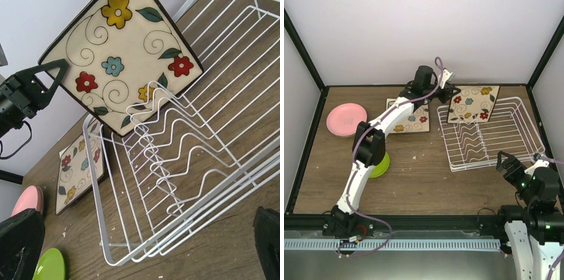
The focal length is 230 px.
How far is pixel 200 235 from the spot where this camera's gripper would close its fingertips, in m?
0.274

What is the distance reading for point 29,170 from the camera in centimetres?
102.9

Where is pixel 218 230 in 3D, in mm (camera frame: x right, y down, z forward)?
(110, 127, 318)

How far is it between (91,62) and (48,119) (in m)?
0.500

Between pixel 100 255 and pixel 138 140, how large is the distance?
25.3 centimetres

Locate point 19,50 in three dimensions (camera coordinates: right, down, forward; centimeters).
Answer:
(-33.2, -24.7, 62.8)

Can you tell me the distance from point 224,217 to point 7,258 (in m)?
0.301

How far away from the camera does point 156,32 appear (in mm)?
379

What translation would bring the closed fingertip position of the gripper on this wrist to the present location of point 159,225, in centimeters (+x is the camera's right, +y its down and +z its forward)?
(2.9, 11.2, 29.1)

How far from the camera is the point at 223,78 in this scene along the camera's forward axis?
0.409m

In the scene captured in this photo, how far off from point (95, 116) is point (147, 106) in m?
0.107

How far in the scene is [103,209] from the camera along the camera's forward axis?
0.515m

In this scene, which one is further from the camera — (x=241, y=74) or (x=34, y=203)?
(x=34, y=203)

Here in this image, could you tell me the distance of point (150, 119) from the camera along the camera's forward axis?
1.666 ft

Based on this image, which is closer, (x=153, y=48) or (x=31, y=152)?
(x=153, y=48)

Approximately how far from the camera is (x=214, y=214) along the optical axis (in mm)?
328

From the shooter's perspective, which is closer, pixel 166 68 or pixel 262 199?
pixel 262 199

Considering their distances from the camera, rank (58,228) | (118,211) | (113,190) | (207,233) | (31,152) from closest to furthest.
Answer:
(207,233) → (118,211) → (113,190) → (58,228) → (31,152)

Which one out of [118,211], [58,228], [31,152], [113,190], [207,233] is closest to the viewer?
[207,233]

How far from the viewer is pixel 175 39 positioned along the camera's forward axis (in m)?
0.388

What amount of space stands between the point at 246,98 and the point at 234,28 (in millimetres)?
165

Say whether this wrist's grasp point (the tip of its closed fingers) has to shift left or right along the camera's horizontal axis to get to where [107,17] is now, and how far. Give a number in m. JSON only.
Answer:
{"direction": "left", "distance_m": 0.055}

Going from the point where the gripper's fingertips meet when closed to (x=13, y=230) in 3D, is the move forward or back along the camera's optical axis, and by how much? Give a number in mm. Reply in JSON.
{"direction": "back", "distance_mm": 19}

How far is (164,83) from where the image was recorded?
1.448 ft

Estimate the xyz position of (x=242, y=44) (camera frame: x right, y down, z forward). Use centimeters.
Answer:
(18.7, -17.5, 40.7)

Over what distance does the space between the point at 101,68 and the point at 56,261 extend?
18.54 inches

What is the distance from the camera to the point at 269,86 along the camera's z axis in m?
0.339
